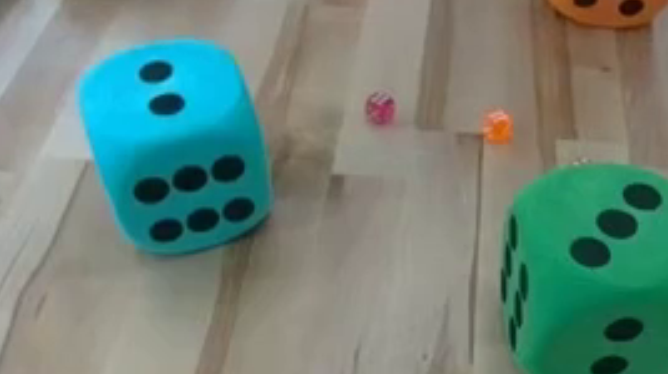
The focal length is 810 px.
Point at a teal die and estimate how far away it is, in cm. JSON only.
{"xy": [168, 105], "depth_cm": 38.6}
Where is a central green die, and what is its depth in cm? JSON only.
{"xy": [604, 233], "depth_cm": 33.8}
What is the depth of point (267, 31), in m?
0.556
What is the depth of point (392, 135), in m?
0.491
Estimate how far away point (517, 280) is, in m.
0.355
